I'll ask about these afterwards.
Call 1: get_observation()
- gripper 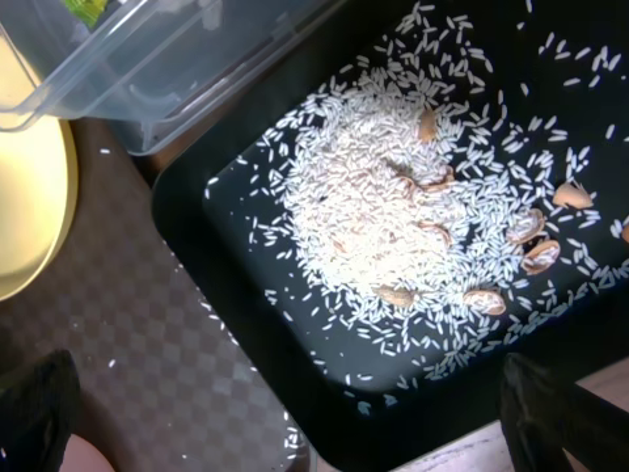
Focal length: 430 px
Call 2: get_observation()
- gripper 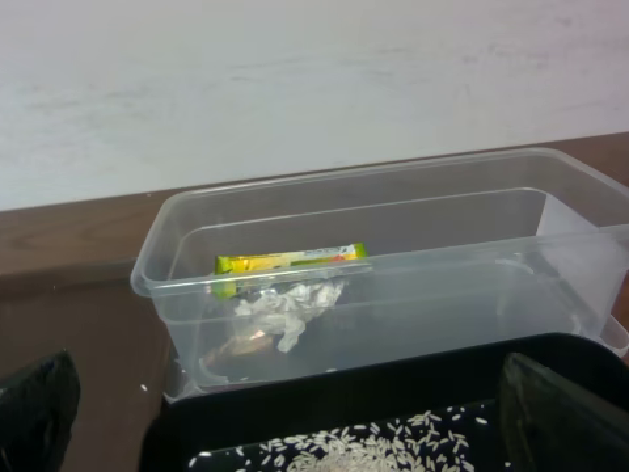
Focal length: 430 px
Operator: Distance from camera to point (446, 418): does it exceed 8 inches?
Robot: yes
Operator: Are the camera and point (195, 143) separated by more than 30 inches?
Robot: no
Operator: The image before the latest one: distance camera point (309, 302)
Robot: roughly 9.6 inches
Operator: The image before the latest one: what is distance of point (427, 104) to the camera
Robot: roughly 8.5 inches
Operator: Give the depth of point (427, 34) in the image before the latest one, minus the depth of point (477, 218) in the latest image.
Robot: -6.9 inches
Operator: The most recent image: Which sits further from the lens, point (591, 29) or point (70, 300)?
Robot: point (591, 29)
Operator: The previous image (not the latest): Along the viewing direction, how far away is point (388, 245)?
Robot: roughly 9.0 inches
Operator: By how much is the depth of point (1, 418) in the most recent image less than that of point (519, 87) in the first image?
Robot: 5.5 inches
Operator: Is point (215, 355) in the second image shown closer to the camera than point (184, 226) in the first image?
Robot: no
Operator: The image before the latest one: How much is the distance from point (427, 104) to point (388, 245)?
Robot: roughly 2.9 inches
